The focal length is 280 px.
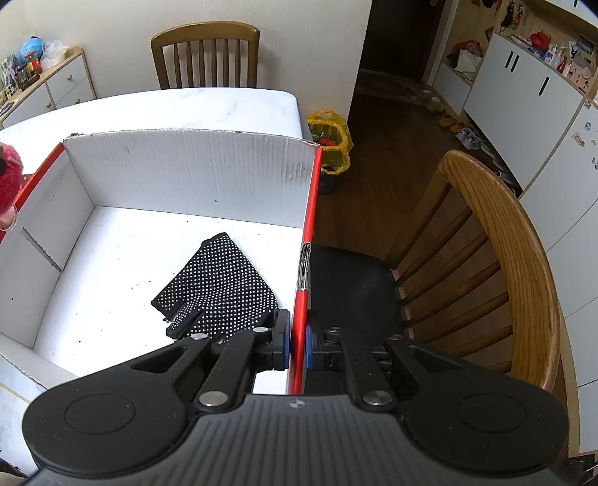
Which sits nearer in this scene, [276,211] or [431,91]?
[276,211]

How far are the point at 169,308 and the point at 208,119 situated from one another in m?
0.302

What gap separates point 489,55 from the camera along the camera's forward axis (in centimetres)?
128.5

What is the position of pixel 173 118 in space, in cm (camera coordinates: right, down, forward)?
(-20.0, -21.0, 38.7)

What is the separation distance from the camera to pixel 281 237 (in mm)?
270

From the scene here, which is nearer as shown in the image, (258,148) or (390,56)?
(258,148)

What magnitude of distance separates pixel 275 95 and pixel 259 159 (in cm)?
30.2

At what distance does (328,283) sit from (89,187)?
486mm

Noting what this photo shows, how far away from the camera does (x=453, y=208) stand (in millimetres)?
1344

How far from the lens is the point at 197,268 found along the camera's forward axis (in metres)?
0.236

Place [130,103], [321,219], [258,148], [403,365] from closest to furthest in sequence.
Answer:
[403,365], [258,148], [130,103], [321,219]

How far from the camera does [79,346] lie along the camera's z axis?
0.625 feet

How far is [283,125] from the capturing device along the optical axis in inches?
15.12

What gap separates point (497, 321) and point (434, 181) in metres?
0.890

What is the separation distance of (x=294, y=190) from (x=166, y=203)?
5.43 inches

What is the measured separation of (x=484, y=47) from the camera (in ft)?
4.911

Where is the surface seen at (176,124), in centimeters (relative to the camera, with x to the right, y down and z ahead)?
(-18.8, -19.4, 37.8)

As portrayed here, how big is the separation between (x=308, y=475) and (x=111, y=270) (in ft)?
0.906

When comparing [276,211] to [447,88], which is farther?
[447,88]

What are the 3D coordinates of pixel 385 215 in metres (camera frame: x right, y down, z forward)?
(0.401, -0.158, 1.245)

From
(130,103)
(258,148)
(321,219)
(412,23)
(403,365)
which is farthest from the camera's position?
(412,23)

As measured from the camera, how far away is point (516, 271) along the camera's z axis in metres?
0.293

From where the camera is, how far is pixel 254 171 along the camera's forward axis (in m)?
0.221
